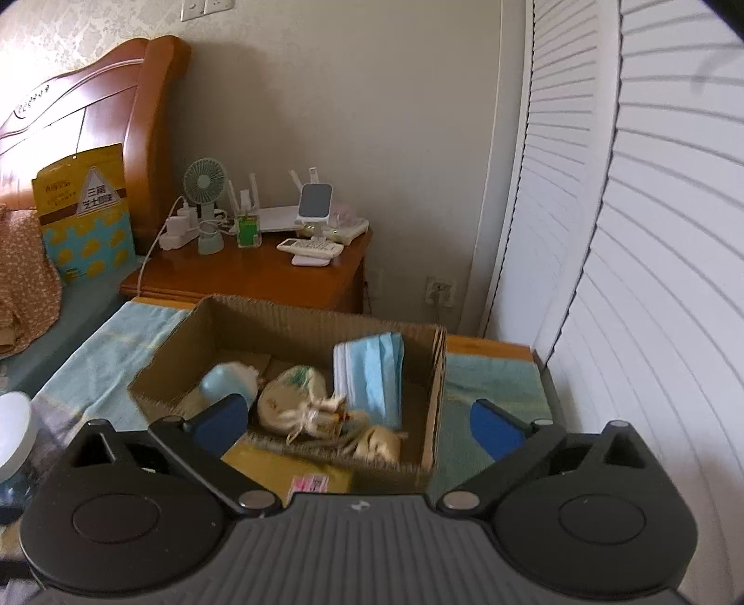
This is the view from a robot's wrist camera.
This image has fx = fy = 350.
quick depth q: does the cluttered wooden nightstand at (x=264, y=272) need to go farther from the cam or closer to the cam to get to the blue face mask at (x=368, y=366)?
closer
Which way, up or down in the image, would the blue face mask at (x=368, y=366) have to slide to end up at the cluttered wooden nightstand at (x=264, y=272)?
up
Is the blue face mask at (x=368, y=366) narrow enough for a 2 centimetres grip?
no
